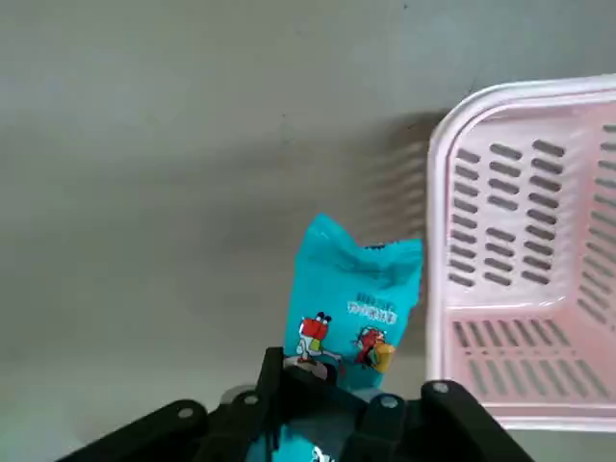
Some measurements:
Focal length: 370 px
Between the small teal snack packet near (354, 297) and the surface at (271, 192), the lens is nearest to the small teal snack packet near (354, 297).
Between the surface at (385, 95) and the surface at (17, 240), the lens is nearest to the surface at (385, 95).
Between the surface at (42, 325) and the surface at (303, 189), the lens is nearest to the surface at (303, 189).
